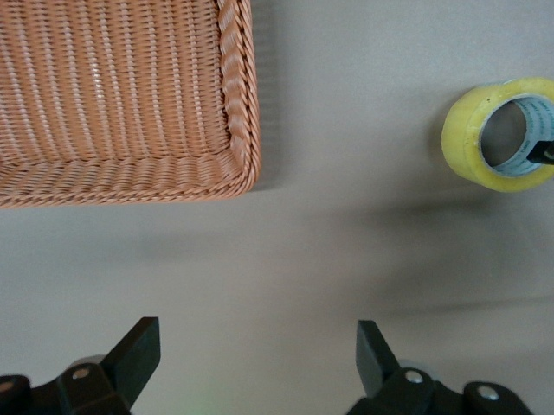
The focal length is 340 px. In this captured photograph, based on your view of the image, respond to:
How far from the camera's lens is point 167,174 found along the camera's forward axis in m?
0.353

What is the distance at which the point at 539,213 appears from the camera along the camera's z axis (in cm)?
39.4

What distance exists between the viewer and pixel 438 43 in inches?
13.49

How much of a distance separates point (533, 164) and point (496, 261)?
13.0 cm

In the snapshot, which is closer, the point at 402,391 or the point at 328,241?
the point at 402,391

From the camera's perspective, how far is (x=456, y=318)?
0.437 metres

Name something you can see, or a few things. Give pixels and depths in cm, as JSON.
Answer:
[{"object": "tape", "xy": [463, 130], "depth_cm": 32.9}]

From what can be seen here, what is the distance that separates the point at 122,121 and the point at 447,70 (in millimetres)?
353

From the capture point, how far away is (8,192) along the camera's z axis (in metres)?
0.346

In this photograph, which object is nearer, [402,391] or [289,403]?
[402,391]

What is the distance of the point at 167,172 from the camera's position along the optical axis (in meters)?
0.355

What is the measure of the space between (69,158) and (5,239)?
0.141m

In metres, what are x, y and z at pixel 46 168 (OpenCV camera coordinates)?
(-0.264, -0.049, 0.376)

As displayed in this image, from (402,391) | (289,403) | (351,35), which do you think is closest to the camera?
(402,391)

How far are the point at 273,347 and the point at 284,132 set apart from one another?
28.6 centimetres

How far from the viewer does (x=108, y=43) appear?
34.3cm

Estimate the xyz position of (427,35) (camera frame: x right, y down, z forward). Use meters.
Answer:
(0.151, -0.180, 0.341)

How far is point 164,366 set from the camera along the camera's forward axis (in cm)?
46.7
